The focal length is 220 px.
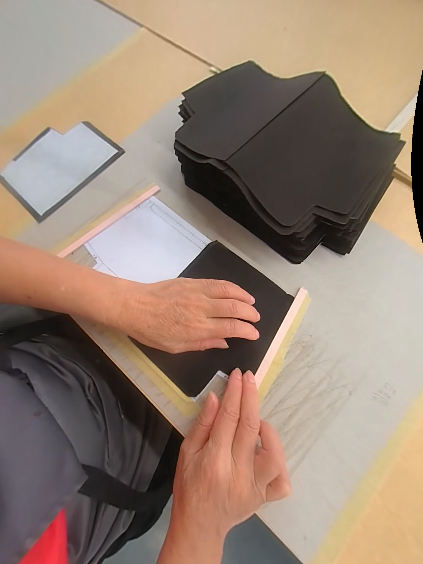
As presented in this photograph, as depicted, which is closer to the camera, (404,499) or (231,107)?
(404,499)

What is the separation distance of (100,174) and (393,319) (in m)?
0.46

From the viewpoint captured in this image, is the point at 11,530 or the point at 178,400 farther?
the point at 178,400

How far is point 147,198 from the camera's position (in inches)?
12.88

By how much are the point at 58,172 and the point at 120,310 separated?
0.27m

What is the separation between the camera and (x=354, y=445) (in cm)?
23.7

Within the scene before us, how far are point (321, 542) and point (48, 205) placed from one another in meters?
0.52

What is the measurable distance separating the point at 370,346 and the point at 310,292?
0.09 metres

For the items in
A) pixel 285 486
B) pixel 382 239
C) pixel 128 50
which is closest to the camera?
pixel 285 486

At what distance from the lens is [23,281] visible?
8.64 inches

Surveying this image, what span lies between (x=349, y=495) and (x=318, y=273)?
242mm

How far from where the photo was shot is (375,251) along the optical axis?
0.29 metres

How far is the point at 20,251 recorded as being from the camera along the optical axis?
228 mm

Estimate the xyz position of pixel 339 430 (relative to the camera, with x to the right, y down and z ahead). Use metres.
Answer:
(0.141, 0.164, 0.240)

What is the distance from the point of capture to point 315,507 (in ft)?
0.73

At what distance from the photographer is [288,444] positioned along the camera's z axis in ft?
0.78

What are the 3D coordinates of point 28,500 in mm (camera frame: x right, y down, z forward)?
(-141, 168, 167)

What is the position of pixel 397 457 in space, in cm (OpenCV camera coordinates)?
(20.0, 18.8, 23.3)

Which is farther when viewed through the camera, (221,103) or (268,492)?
(221,103)

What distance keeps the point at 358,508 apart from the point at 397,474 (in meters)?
0.06

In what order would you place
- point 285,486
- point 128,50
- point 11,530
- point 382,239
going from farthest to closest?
point 128,50, point 382,239, point 285,486, point 11,530

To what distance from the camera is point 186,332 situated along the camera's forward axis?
230 mm

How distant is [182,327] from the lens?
9.03 inches
